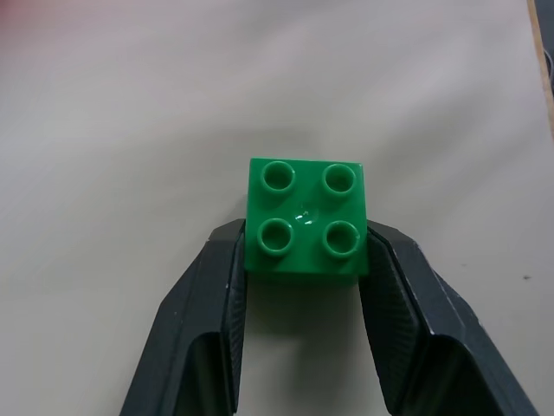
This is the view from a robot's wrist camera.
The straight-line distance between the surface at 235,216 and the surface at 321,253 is 26 millimetres.
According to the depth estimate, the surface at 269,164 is 94 millimetres from the camera.
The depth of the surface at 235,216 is 95 millimetres.
